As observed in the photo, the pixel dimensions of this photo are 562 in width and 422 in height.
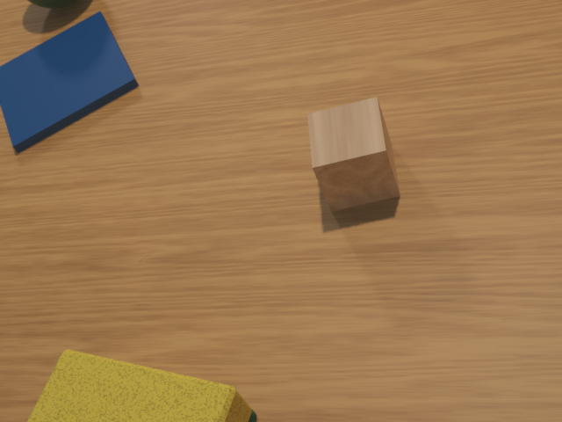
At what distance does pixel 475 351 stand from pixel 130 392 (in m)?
0.149

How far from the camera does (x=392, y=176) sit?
1.288ft

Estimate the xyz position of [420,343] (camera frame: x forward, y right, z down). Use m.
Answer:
(0.355, 0.061, 0.058)

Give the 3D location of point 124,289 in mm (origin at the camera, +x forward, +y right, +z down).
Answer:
(424, -82, 41)

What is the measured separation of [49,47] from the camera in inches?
22.22

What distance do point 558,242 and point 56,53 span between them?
0.361 meters

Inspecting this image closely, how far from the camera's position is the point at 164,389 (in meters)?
0.344

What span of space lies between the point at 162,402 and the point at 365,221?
0.134 meters

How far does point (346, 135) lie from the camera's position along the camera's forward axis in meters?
0.391

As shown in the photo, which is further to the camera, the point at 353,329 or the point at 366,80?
the point at 366,80

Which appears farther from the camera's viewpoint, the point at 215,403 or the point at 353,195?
the point at 353,195

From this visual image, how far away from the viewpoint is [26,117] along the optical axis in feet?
1.723

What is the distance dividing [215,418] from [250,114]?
201 millimetres

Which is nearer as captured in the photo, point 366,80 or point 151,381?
point 151,381

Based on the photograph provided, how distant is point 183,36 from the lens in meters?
0.536

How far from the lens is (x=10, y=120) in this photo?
0.529 meters

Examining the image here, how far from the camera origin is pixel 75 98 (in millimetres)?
521
